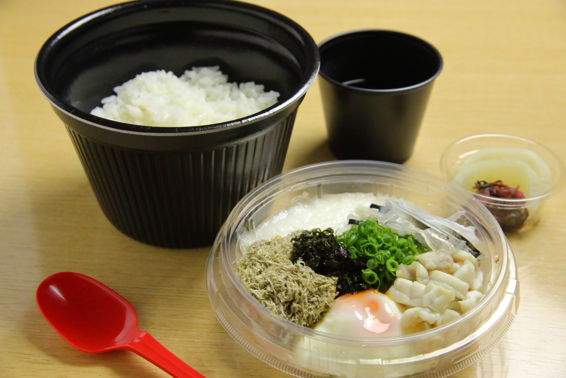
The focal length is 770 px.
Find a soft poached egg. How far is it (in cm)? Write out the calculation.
Position in the image: (363, 316)
Opposite edges: (315, 327), (402, 314)
Apparent size = √((402 - 315)² + (327 - 314)²) = 88 px
Actual size ≈ 4.1 cm
Distance from the camera = focal length × actual size / apparent size = 770 × 4.1 / 88 = 35.9 cm
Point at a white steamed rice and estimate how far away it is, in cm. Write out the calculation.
Position in the image: (184, 99)
Opposite edges: (90, 112), (277, 95)
Apparent size = √((277 - 90)² + (112 - 95)²) = 188 px
Actual size ≈ 10.4 cm
Distance from the camera = focal length × actual size / apparent size = 770 × 10.4 / 188 = 42.6 cm
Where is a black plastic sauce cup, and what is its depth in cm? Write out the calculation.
Position in the image: (375, 92)
Opposite edges: (365, 158), (385, 30)
Apparent size = √((385 - 365)² + (158 - 30)²) = 130 px
Actual size ≈ 7.9 cm
Distance from the camera = focal length × actual size / apparent size = 770 × 7.9 / 130 = 46.8 cm
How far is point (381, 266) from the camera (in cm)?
37.8
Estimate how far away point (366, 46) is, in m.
0.484
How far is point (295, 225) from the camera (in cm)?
40.6
